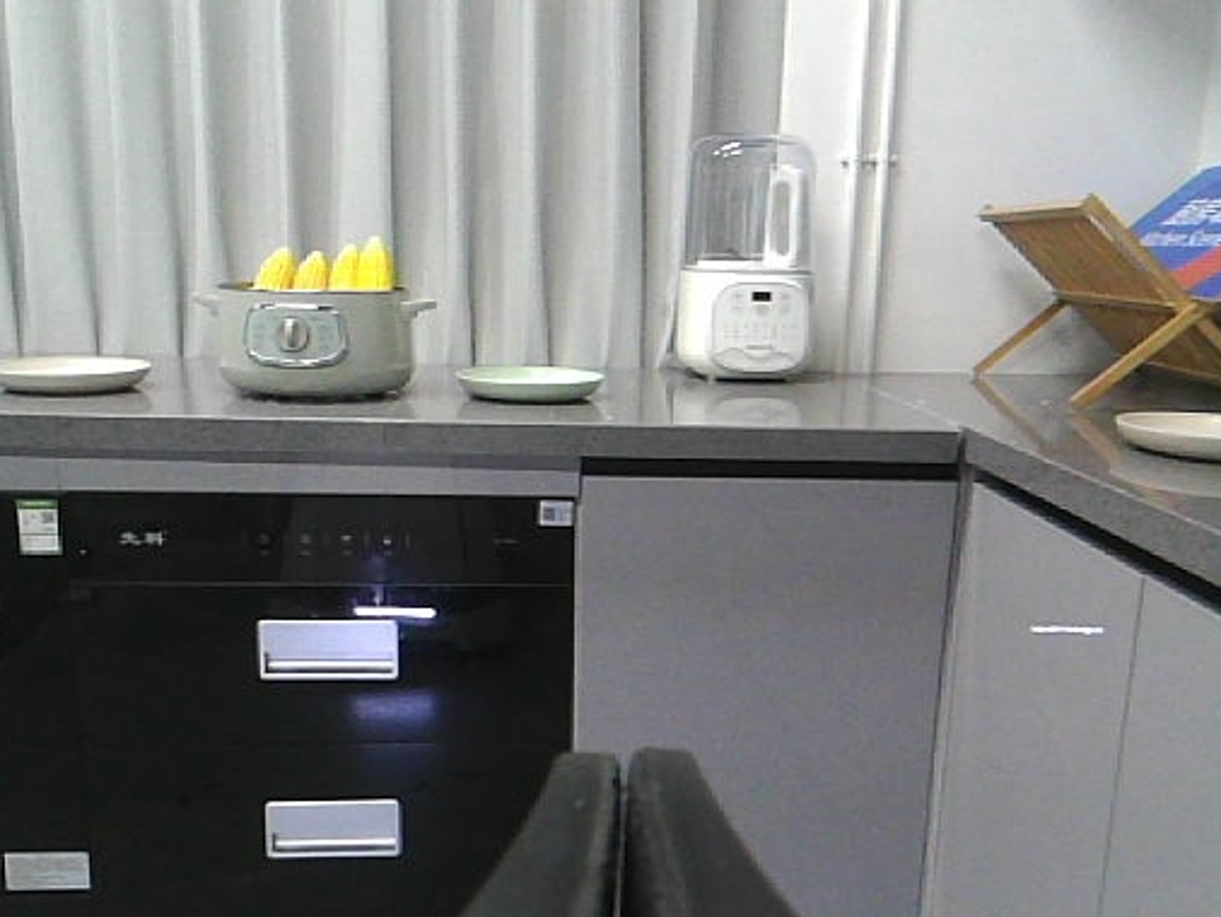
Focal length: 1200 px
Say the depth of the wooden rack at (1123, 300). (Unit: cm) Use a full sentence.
From the lens, the wooden rack at (1123, 300) is about 173.2 centimetres away.
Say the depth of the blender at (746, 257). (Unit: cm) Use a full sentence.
From the lens, the blender at (746, 257) is about 189.5 centimetres away.
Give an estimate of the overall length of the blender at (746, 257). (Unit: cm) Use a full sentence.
The real-world length of the blender at (746, 257) comes to approximately 37.3 centimetres.
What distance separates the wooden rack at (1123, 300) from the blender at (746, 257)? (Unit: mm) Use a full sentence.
The Euclidean distance from the wooden rack at (1123, 300) to the blender at (746, 257) measures 557 millimetres.
